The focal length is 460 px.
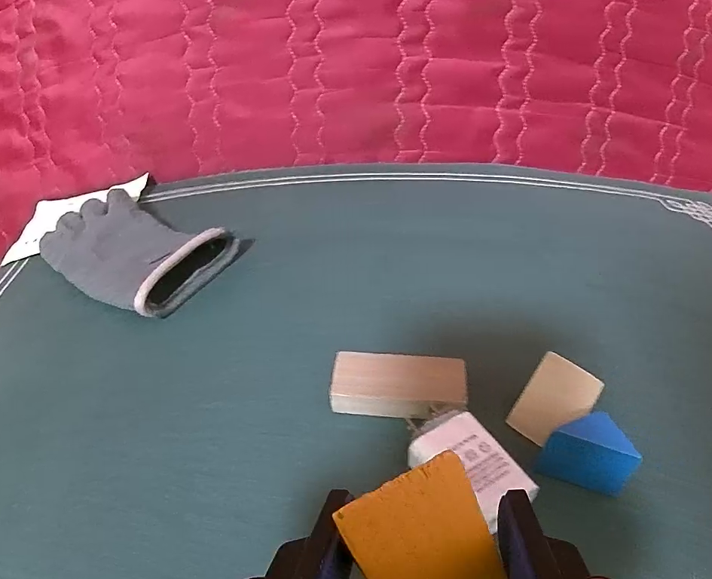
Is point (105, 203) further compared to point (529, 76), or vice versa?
point (529, 76)

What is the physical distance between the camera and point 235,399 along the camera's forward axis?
0.22m

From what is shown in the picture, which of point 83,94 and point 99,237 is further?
point 83,94

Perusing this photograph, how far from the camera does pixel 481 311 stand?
0.26 meters

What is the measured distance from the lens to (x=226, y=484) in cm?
17.7

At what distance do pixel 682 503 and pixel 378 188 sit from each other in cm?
33.3

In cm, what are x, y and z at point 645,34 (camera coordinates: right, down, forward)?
(27.8, -28.8, 36.5)

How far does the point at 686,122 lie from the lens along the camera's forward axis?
0.42 meters

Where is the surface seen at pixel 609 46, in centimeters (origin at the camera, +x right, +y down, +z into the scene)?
(24.0, -26.6, 38.1)

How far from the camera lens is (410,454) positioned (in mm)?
169

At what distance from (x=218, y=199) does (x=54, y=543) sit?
1.027 feet

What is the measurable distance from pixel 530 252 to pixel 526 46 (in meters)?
0.23

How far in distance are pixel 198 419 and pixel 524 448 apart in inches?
5.95

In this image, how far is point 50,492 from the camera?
17.2cm

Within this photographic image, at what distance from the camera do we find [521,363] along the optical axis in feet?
0.74

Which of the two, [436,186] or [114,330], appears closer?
[114,330]

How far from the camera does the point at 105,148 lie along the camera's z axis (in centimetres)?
42.6

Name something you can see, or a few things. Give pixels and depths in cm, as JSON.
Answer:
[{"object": "grey glove", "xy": [135, 251], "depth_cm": 30.9}, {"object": "green table mat", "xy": [90, 492], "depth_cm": 17.3}, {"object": "flat orange wooden block", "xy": [426, 564], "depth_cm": 8.5}]
